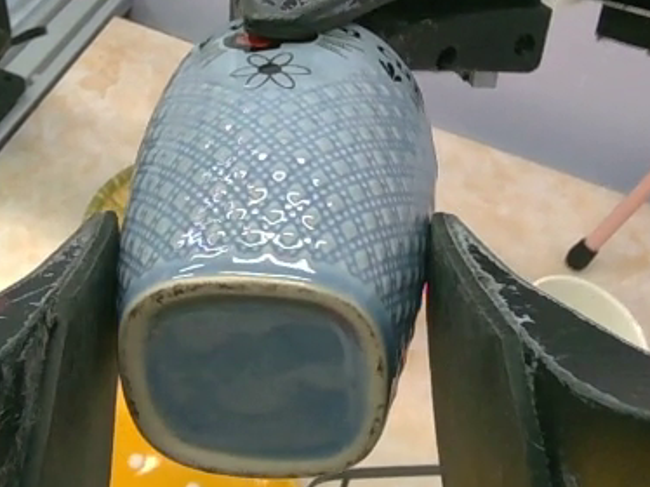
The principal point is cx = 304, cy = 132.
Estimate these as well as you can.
Can you work out the 3D position of the grey printed ceramic mug relative to the camera? Please use x right, y up, z backward and give the numbers in metres.
Answer:
[-0.003, -0.006, -0.126]
